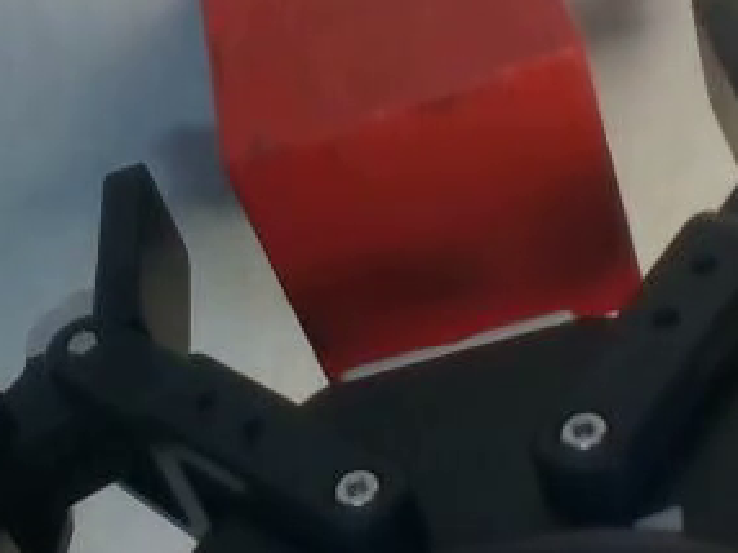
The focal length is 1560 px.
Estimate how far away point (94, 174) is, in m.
0.27
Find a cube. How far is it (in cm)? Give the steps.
Position in the image: (411, 99)
Endpoints: (237, 191), (589, 74)
Size in the image = sqrt((589 - 237)^2 + (191 - 74)^2) = 371 px
True size: about 4.8 cm
Depth = focal length * true size / size in the image = 1560 * 4.8 / 371 = 20.2 cm
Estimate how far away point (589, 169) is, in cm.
20.9
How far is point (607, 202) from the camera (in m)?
0.21
